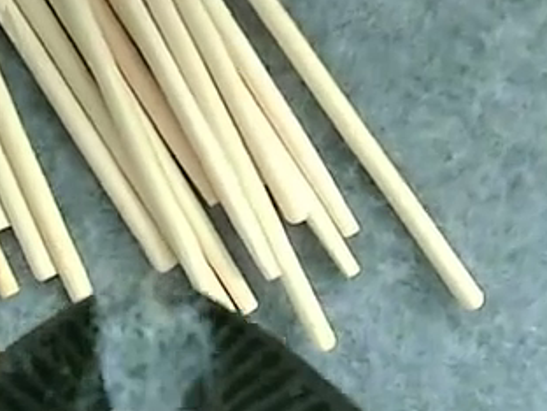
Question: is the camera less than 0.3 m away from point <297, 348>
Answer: yes

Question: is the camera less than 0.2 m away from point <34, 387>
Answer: yes

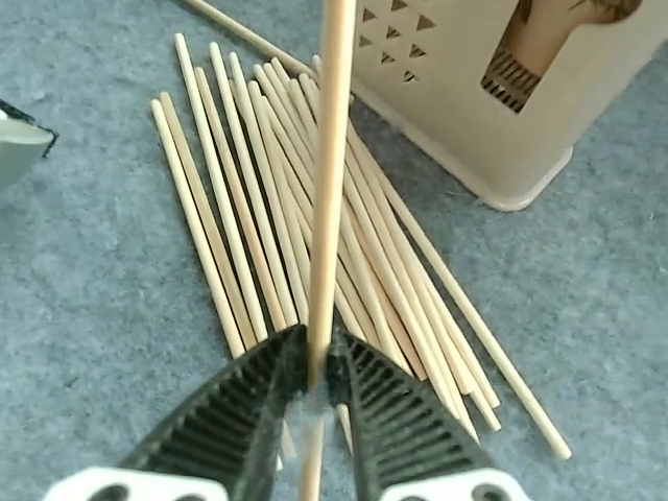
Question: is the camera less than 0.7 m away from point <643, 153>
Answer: yes

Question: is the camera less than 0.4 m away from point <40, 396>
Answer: yes

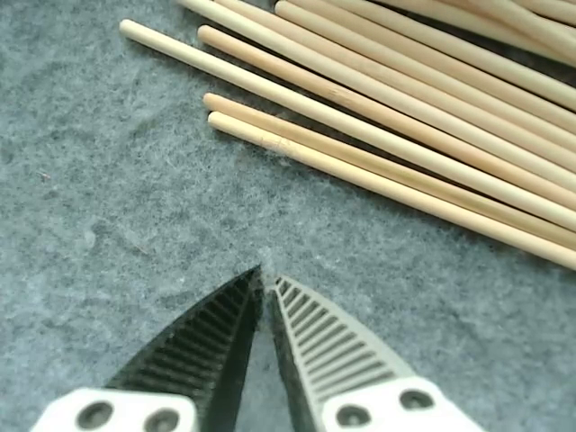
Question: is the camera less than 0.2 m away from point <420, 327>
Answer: yes

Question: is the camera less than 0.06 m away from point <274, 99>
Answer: no

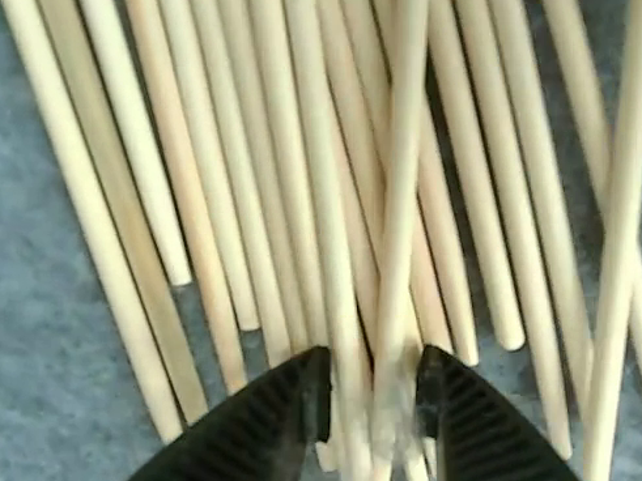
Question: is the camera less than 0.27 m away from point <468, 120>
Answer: yes

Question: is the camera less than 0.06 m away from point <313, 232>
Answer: no

